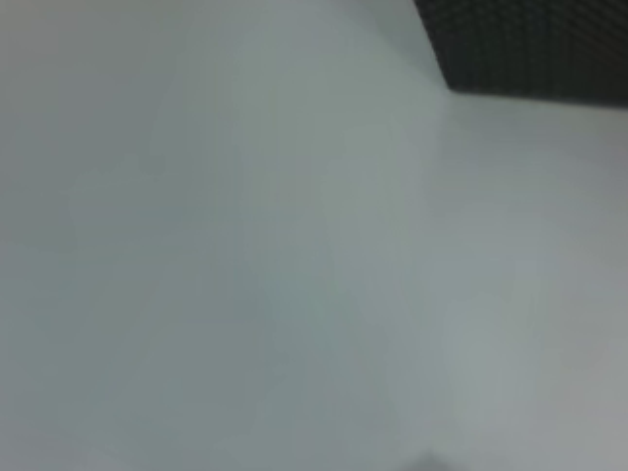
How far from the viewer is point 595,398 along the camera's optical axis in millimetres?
198

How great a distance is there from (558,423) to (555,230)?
0.03m

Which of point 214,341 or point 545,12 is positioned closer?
point 545,12

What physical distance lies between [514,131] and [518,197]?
0.01 m

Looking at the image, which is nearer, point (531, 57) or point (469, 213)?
point (531, 57)

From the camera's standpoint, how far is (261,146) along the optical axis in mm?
213

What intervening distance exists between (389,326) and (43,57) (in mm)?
83

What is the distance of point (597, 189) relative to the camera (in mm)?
201

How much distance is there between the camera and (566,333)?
20.0 centimetres

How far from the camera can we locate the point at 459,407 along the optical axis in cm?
20.2

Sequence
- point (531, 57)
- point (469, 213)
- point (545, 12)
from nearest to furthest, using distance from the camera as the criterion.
point (545, 12)
point (531, 57)
point (469, 213)

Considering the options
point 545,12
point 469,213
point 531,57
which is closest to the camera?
point 545,12

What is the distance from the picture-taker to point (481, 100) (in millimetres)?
206

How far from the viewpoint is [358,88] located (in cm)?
21.1

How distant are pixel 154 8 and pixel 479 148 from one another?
6.6cm

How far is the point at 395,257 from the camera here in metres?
0.21

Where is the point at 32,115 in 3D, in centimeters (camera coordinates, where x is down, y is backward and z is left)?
(-2.3, -22.3, 5.3)

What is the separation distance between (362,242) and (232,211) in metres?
0.03

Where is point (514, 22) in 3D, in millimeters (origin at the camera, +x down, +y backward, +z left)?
(-29, -159, -27)

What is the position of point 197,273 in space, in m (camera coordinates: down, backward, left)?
(0.007, -0.214, 0.021)

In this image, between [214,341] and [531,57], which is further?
[214,341]

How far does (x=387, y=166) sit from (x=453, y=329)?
0.102 ft

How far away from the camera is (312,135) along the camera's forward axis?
0.21 meters
